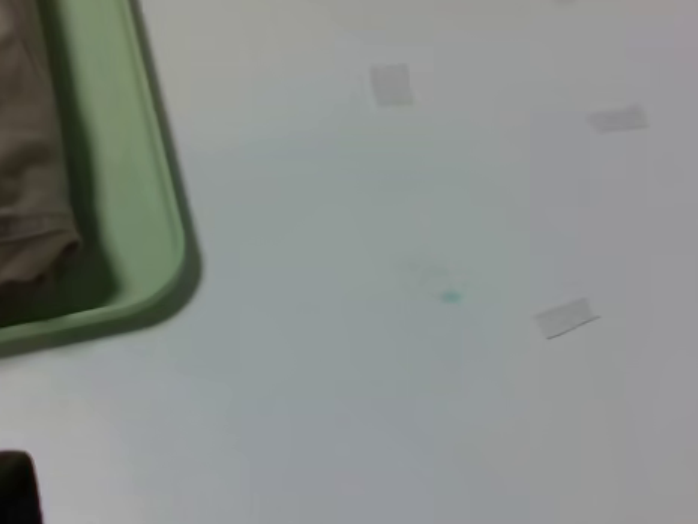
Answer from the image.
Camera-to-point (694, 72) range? 505 mm.
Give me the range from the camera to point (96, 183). 441 mm.
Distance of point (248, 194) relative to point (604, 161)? 181 mm.
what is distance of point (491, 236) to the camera 438 mm.
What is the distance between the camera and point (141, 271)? 414 mm.
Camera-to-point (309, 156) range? 461 mm.
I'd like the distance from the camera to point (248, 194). 446 mm.
